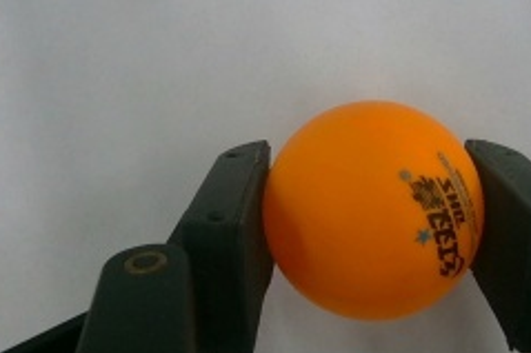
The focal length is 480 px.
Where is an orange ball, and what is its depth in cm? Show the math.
Location: (374, 198)
Edge pixels: (297, 133), (451, 287)
Span in pixels = √((451 - 297)² + (287 - 133)²) = 218 px
Actual span ≈ 3.9 cm
Distance = focal length · actual span / span in pixels = 480 · 3.9 / 218 = 8.6 cm
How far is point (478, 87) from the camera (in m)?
0.114
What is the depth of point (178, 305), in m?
0.064
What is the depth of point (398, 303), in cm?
8.5
